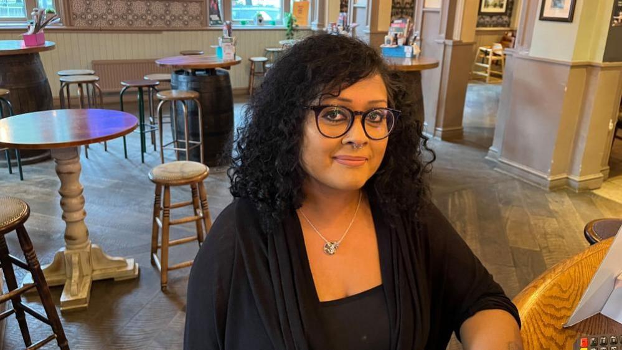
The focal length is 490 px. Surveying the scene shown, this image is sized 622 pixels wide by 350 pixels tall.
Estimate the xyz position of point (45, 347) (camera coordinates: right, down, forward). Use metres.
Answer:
(-1.19, 0.77, 2.20)

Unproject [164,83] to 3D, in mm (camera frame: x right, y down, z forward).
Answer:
(-2207, -1376, 7406)

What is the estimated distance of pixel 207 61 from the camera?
14.4ft

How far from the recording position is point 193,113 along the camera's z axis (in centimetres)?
447

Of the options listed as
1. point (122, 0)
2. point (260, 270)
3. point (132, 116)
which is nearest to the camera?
point (260, 270)

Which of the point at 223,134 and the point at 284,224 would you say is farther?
the point at 223,134

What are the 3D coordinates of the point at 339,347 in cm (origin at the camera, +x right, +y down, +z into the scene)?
(6, 37, 105)

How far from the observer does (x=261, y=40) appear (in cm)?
791

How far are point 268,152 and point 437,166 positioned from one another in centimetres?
387

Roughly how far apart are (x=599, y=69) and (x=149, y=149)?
418 cm

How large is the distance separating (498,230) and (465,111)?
4049 millimetres

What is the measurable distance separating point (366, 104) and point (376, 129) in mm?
60

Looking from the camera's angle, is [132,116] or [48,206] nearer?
[132,116]

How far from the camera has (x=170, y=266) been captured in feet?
8.71

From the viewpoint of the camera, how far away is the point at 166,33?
720cm

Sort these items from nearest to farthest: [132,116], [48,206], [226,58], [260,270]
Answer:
1. [260,270]
2. [132,116]
3. [48,206]
4. [226,58]

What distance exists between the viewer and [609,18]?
373 centimetres

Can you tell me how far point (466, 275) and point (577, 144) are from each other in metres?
3.49

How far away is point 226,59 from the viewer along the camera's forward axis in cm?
451

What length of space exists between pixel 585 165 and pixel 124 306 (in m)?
3.75

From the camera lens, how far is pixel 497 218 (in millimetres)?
3631

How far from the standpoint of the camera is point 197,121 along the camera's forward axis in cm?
449

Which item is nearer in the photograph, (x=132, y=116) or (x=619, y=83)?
(x=132, y=116)
